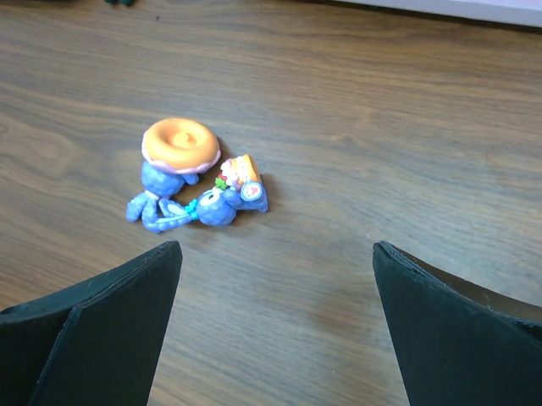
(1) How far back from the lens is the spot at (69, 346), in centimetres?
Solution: I'd say 7.2 centimetres.
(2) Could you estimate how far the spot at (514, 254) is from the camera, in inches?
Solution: It's about 8.8 inches away.
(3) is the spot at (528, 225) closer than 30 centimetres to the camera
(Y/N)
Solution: Y
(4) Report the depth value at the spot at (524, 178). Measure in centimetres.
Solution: Its depth is about 23.0 centimetres.
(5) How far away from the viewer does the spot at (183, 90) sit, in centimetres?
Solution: Its depth is about 31.2 centimetres.
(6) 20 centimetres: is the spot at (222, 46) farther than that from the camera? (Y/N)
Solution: Y
